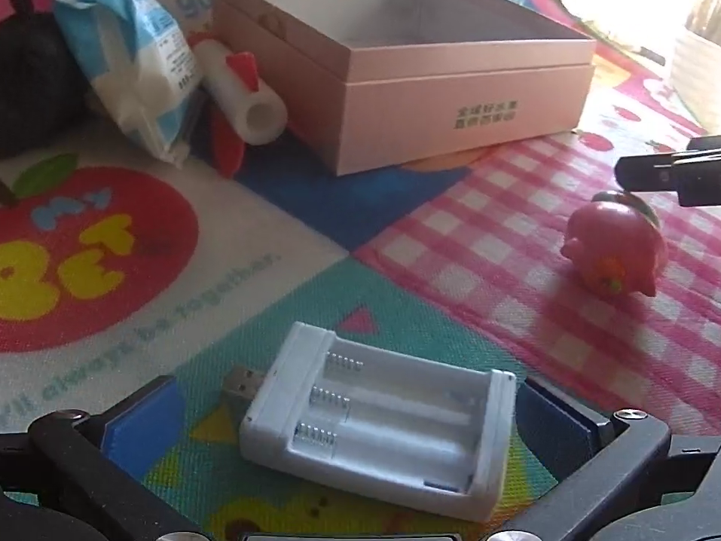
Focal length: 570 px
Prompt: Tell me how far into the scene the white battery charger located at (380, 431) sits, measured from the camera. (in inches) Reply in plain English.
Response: The white battery charger located at (380, 431) appears at a camera distance of 6.5 inches.

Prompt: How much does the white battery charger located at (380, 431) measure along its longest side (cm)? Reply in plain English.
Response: End to end, the white battery charger located at (380, 431) spans about 7.6 centimetres.

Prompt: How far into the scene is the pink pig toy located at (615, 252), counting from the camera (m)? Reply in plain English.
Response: The depth of the pink pig toy located at (615, 252) is 0.219 metres.

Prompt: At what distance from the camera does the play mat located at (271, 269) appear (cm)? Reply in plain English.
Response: The camera is separated from the play mat located at (271, 269) by 23.1 centimetres.

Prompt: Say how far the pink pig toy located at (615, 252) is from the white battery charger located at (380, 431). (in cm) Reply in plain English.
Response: A string stretched from the pink pig toy located at (615, 252) to the white battery charger located at (380, 431) would measure 12.8 centimetres.

